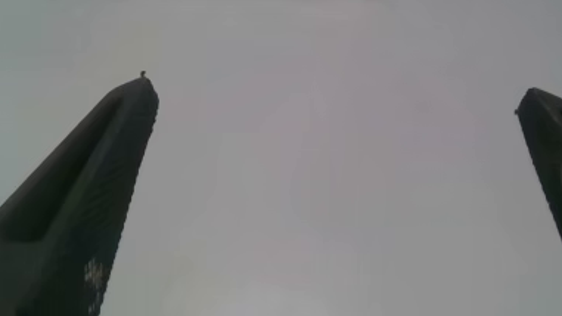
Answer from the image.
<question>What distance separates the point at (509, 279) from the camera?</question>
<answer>24.1 cm.</answer>
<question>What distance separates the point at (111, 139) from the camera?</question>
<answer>9.5 cm.</answer>
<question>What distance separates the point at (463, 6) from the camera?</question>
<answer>42.0 cm.</answer>
